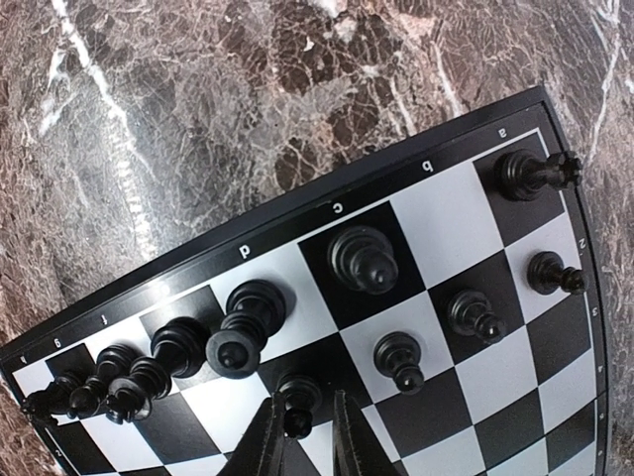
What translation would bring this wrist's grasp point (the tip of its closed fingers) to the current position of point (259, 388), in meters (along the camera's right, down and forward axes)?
(-0.017, 0.000, 0.016)

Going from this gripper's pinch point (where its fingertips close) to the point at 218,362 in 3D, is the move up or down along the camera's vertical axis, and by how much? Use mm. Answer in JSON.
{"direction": "up", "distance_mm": 25}

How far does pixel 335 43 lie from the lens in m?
0.11

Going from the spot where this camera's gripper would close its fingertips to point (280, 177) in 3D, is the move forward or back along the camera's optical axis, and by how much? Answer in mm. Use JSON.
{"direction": "forward", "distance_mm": 26}

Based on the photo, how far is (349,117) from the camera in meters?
0.12

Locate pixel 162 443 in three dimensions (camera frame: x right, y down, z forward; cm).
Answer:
(-6.0, 8.5, 11.4)

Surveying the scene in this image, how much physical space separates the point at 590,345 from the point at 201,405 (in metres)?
0.16

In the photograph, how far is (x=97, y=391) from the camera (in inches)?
3.49

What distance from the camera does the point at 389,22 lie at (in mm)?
112

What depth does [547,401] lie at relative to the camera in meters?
0.11

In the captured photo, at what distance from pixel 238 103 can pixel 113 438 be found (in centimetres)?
15.1

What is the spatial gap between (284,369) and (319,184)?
0.06m

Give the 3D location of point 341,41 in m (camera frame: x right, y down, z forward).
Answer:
(0.013, -0.075, 0.114)

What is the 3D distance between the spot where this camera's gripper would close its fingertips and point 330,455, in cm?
3.7

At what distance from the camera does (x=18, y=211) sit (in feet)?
0.41

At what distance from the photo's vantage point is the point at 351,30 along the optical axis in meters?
0.11

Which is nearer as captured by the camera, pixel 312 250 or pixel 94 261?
pixel 312 250

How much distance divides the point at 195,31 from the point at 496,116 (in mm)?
119

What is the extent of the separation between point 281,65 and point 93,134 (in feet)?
0.28

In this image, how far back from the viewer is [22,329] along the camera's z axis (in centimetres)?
13.1

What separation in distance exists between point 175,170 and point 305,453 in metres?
0.12

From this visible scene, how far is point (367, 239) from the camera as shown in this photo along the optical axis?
0.09 m

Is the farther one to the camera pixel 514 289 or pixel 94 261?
pixel 94 261

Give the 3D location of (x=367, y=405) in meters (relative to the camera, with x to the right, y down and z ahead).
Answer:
(0.021, 0.059, 0.109)
